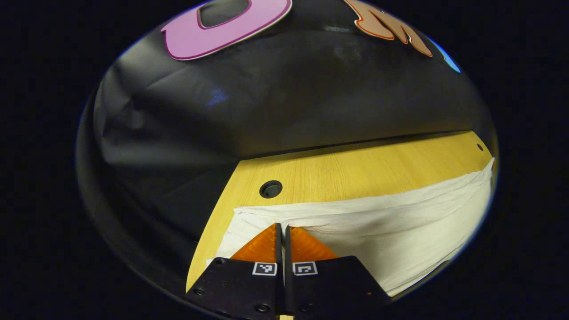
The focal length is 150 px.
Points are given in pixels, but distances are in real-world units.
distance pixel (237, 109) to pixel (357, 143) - 29.2 cm.
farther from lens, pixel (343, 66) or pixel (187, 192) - Pixel (187, 192).
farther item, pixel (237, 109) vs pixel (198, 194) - Pixel (198, 194).
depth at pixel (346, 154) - 31.3 cm.
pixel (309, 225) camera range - 16.8 cm.
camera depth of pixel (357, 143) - 32.4 cm.
